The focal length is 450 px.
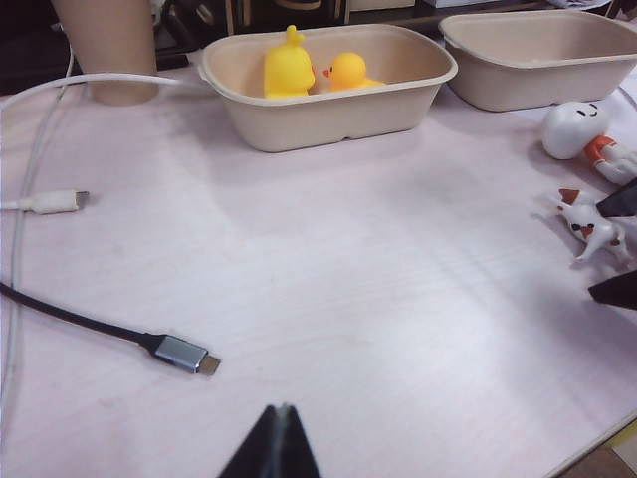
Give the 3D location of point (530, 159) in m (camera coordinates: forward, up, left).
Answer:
(0.339, 0.060, -0.152)

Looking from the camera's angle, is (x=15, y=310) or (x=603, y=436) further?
(x=15, y=310)

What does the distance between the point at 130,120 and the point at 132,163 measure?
0.190 ft

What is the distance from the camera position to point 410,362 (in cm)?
21.1

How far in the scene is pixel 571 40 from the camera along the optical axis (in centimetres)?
45.2

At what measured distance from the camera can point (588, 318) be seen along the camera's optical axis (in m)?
0.24

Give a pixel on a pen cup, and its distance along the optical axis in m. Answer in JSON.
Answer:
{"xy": [107, 45], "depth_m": 0.326}

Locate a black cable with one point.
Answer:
(149, 344)

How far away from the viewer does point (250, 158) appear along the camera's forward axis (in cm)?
32.1

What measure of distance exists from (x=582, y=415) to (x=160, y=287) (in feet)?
0.68

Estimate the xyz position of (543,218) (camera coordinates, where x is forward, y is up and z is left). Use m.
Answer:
(0.291, 0.014, -0.139)

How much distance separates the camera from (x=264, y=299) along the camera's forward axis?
233 mm

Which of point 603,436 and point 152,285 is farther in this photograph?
point 152,285

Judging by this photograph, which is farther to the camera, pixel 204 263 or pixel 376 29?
pixel 376 29

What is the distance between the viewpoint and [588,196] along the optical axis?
30.2 centimetres

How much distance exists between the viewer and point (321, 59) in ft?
1.23

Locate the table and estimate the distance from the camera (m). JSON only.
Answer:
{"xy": [328, 289], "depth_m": 0.240}

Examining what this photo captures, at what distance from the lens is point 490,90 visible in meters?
0.37

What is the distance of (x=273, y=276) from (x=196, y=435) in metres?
0.09

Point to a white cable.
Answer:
[45, 202]

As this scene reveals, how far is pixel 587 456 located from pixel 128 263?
0.24 metres
